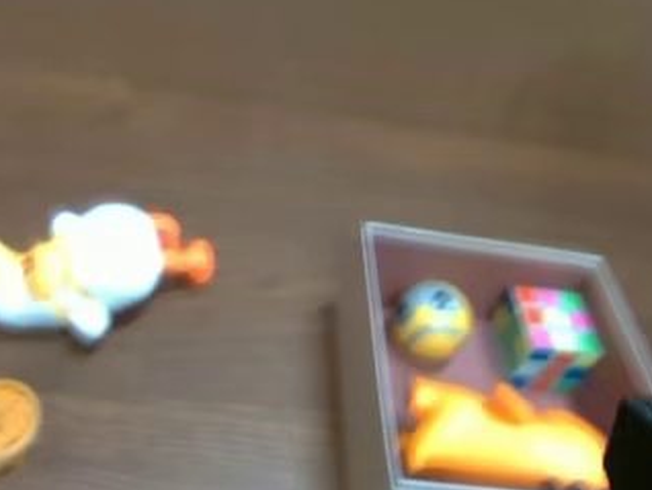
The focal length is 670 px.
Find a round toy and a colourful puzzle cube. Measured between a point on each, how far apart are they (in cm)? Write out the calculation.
Round toy: at (433, 324), depth ~ 48.8 cm
Colourful puzzle cube: at (542, 314), depth ~ 50.5 cm
Gap across the image ~ 8.7 cm
Depth gap = 50.5 - 48.8 = 1.7 cm
Distance = sqrt(gap across the image**2 + depth gap**2) = sqrt(8.7**2 + 1.7**2) = 8.9 cm
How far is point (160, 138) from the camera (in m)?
0.654
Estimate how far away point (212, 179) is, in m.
0.627
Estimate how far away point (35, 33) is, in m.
0.680
